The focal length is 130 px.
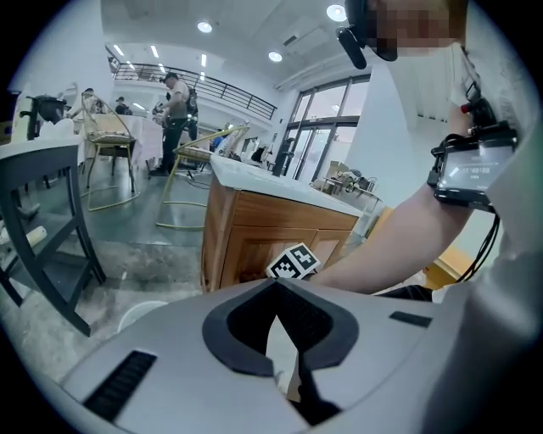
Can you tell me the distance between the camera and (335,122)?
123.64 inches

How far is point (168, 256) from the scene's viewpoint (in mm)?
568

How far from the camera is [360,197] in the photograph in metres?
2.067

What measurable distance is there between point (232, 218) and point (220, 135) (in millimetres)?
584

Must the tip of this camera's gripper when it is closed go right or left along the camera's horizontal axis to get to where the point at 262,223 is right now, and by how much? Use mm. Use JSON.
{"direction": "left", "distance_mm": 32}

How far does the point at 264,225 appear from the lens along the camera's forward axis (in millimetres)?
283

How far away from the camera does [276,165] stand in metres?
0.606

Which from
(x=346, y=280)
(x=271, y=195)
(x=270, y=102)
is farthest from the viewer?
(x=270, y=102)

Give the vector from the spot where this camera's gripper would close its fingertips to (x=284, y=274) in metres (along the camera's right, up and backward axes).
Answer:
(0.014, -0.065, -0.137)

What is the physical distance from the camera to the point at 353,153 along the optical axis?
2.512 metres

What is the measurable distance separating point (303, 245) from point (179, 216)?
922 millimetres

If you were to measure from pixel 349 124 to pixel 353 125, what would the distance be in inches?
4.06

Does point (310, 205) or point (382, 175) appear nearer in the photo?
point (310, 205)

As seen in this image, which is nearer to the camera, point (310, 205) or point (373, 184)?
point (310, 205)

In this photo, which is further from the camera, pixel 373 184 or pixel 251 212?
pixel 373 184

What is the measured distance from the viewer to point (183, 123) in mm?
1247

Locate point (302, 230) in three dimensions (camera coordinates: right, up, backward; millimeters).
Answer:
(83, -41, -362)

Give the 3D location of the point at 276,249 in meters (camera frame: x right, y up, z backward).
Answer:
(0.007, -0.093, -0.347)

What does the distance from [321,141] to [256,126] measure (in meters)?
3.188

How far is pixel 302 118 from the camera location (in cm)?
427.5

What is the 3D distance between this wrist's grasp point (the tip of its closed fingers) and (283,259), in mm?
149

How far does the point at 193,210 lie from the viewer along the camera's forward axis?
972 mm

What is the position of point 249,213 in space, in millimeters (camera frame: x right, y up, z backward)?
(-48, 6, -249)

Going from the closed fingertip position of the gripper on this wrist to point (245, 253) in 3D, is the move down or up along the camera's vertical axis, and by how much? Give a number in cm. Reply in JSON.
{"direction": "down", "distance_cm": 3.8}

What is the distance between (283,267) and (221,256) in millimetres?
138

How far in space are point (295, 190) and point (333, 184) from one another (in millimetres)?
2451

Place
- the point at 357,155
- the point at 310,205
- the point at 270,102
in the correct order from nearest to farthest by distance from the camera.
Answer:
the point at 310,205, the point at 357,155, the point at 270,102
